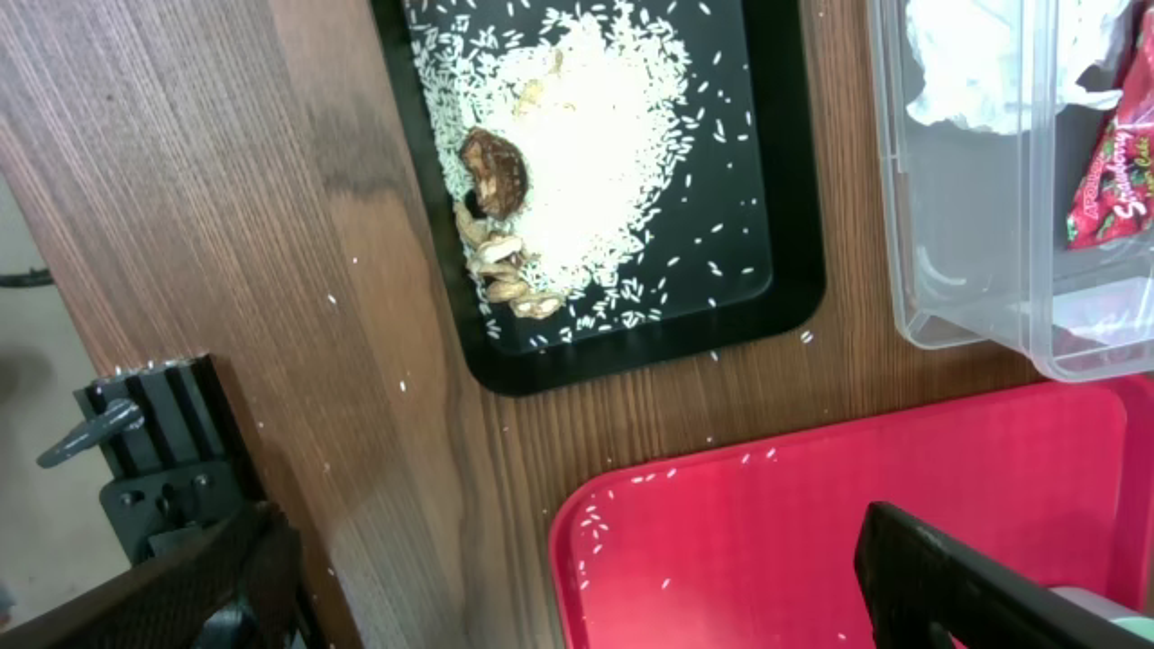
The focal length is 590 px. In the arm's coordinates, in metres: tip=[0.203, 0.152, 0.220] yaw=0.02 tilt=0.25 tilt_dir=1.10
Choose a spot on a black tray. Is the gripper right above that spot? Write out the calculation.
Black tray: at (767, 300)
Going straight down, the gripper lands at: (526, 289)
Offset right in the image ≈ 0.139 m
Offset up in the image ≈ -0.009 m
Image right, in the arm's axes = (cos(yaw), sin(yaw)) = (cos(0.02), sin(0.02)) = (1.000, 0.020)
Image up, in the arm's axes = (-sin(yaw), cos(yaw)) = (-0.020, 1.000)
Move = offset right × image right + offset up × image up = 0.139 × (1.000, 0.020) + (-0.009) × (-0.020, 1.000) = (0.139, -0.006) m
New position = tip + move = (0.203, 0.152) + (0.139, -0.006) = (0.342, 0.146) m
Length of the move = √(0.139² + (-0.006)²) = 0.139 m
Lined up (within 0.02 m)? 0.139 ≥ 0.02, so no
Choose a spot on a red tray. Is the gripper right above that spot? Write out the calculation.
Red tray: at (704, 541)
Going straight down, the gripper lands at: (526, 289)
Offset right in the image ≈ 0.113 m
Offset up in the image ≈ -0.169 m
Image right, in the arm's axes = (cos(yaw), sin(yaw)) = (cos(0.02), sin(0.02)) = (1.000, 0.020)
Image up, in the arm's axes = (-sin(yaw), cos(yaw)) = (-0.020, 1.000)
Move = offset right × image right + offset up × image up = 0.113 × (1.000, 0.020) + (-0.169) × (-0.020, 1.000) = (0.116, -0.167) m
New position = tip + move = (0.203, 0.152) + (0.116, -0.167) = (0.319, -0.015) m
Length of the move = √(0.116² + (-0.167)²) = 0.203 m
Lined up (within 0.02 m)? 0.203 ≥ 0.02, so no
